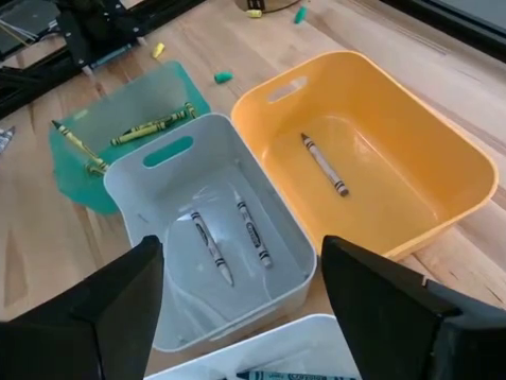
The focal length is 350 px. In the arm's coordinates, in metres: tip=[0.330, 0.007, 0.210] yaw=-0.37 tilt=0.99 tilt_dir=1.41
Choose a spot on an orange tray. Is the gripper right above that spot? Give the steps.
Orange tray: at (419, 176)
Spot straight below the gripper: (304, 350)
Gap right in the image: about 0.126 m
Gap up in the image: about 0.146 m
Image right, in the arm's axes = (cos(yaw), sin(yaw)) = (cos(-0.37), sin(-0.37)) = (0.932, -0.362)
Image up, in the arm's axes = (-sin(yaw), cos(yaw)) = (0.362, 0.932)
Move = gap right * image right + gap up * image up = 0.126 * (0.932, -0.362) + 0.146 * (0.362, 0.932) = (0.170, 0.090) m
New position = tip + move = (0.330, 0.007) + (0.170, 0.090) = (0.500, 0.097) m
Distance to move = sqrt(0.170^2 + 0.090^2) = 0.192 m
Lined up (within 0.02 m)? 0.192 >= 0.02, so no
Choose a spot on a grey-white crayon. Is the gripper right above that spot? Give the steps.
Grey-white crayon: at (198, 221)
Spot straight below the gripper: (304, 350)
Gap right in the image: about -0.095 m
Gap up in the image: about 0.137 m
Image right, in the arm's axes = (cos(yaw), sin(yaw)) = (cos(-0.37), sin(-0.37)) = (0.932, -0.362)
Image up, in the arm's axes = (-sin(yaw), cos(yaw)) = (0.362, 0.932)
Move = gap right * image right + gap up * image up = -0.095 * (0.932, -0.362) + 0.137 * (0.362, 0.932) = (-0.039, 0.162) m
New position = tip + move = (0.330, 0.007) + (-0.039, 0.162) = (0.291, 0.169) m
Distance to move = sqrt((-0.039)^2 + 0.162^2) = 0.167 m
Lined up (within 0.02 m)? 0.167 >= 0.02, so no
